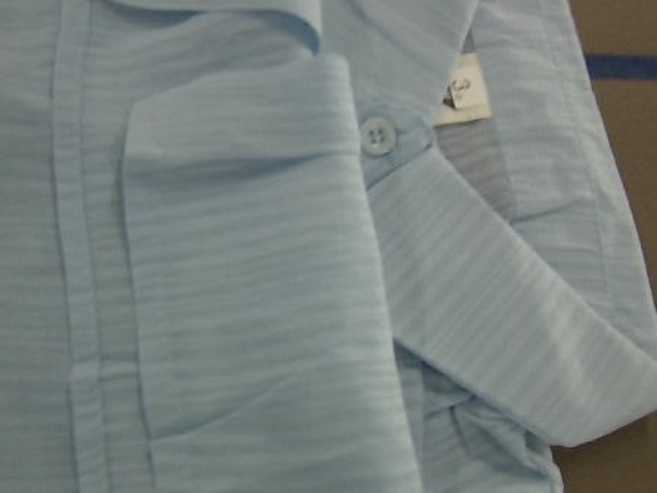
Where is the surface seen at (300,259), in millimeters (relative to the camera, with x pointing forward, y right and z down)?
(205, -8, 4)

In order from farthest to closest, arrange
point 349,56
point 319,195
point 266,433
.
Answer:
point 349,56, point 319,195, point 266,433

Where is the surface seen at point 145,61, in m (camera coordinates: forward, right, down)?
(0.214, -0.058, -0.059)

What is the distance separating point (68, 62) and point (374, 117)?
9.9 centimetres

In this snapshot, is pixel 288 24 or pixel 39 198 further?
pixel 288 24

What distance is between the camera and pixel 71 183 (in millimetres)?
197

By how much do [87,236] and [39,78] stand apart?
54 mm

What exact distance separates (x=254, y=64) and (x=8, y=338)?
0.114m

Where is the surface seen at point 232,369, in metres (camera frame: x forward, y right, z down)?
(0.192, -0.027, 0.035)

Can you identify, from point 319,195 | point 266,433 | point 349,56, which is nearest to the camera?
point 266,433

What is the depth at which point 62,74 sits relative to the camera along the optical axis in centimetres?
20.7

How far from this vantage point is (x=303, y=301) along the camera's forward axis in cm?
20.2

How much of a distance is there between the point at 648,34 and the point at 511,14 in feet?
0.175

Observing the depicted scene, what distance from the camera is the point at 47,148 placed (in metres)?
0.199

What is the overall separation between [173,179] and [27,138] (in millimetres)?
45

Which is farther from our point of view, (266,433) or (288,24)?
(288,24)

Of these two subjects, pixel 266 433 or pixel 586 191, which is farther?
pixel 586 191

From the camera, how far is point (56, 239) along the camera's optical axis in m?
0.192

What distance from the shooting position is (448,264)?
216 mm

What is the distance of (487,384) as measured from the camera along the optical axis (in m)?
0.206

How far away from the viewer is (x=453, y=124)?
0.234 metres

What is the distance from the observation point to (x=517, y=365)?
0.208 metres

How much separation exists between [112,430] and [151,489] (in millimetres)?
19
